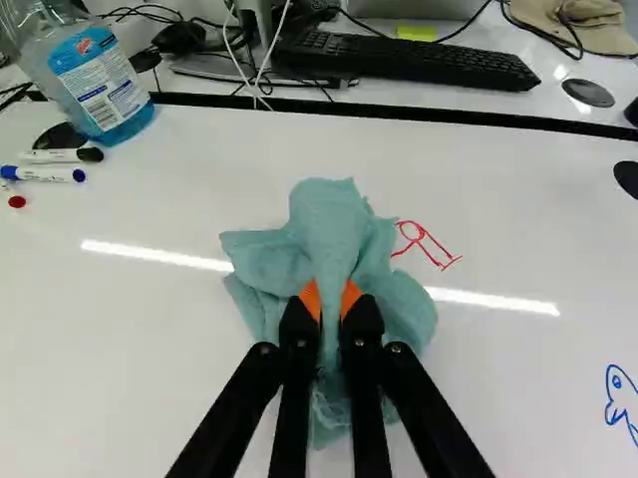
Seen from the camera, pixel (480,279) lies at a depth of 23.4 cm.
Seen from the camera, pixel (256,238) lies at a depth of 21.3 cm.
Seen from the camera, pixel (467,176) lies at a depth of 30.4 cm.
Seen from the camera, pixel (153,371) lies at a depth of 19.1 cm.
